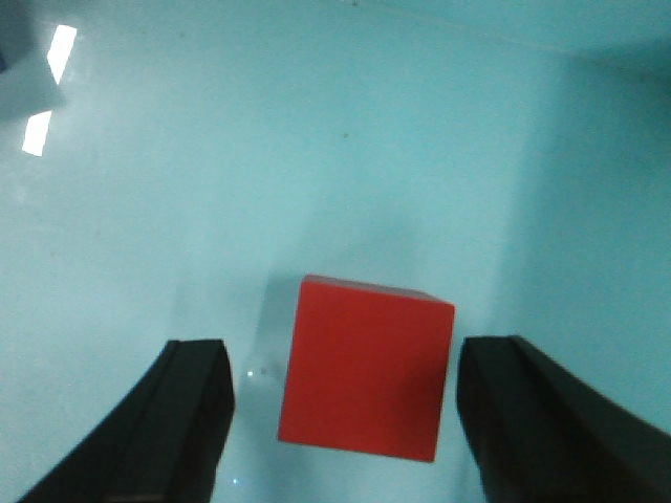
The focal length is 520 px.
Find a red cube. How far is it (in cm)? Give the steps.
Position in the image: (364, 388)
Edge pixels: (290, 357), (445, 379)
Apparent size = √((445 - 290)² + (379 - 357)²) = 157 px
Actual size ≈ 3.6 cm
Distance = focal length · actual size / apparent size = 520 · 3.6 / 157 = 11.9 cm
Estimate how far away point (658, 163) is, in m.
0.169
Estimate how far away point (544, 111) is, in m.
0.168
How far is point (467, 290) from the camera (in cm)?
16.4
